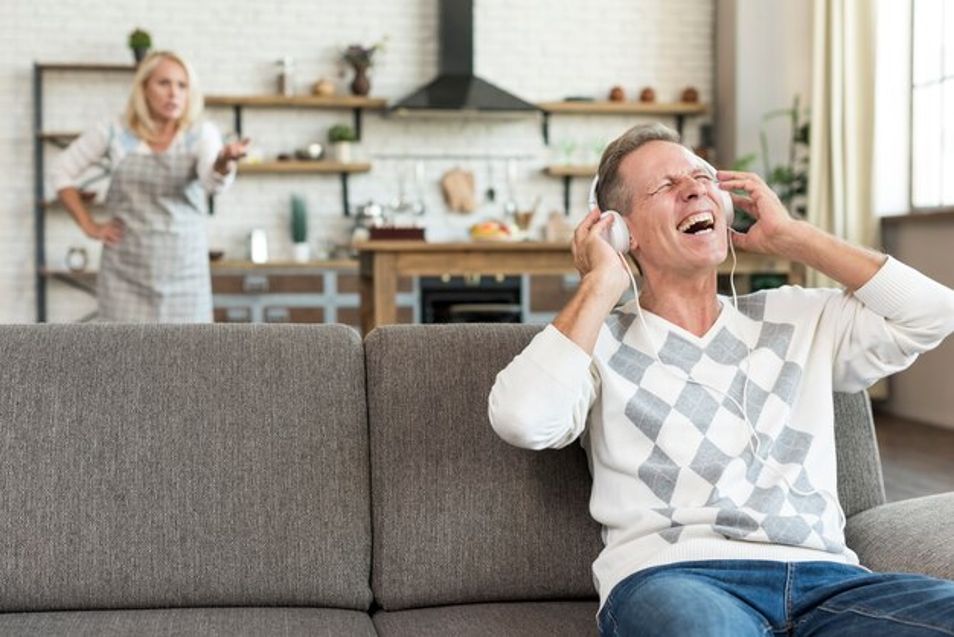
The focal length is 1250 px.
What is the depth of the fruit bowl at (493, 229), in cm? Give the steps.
Opposite edges: (469, 230), (517, 231)
Physical span ~ 25.3 cm
Span in the image = sqrt((517 - 469)**2 + (231 - 230)**2) = 48 px
Distance from the camera = focal length * physical span / span in the image = 1250 * 25.3 / 48 = 658.9 cm
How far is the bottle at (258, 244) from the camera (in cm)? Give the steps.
Opposite edges: (257, 228), (259, 264)
Physical span ~ 21.4 cm
Span in the image = sqrt((259 - 257)**2 + (264 - 228)**2) = 36 px
Distance from the camera = focal length * physical span / span in the image = 1250 * 21.4 / 36 = 743.1 cm
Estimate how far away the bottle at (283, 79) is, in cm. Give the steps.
Opposite edges: (284, 56), (286, 96)
Physical span ~ 24.3 cm
Span in the image = sqrt((286 - 284)**2 + (96 - 56)**2) = 40 px
Distance from the camera = focal length * physical span / span in the image = 1250 * 24.3 / 40 = 759.4 cm
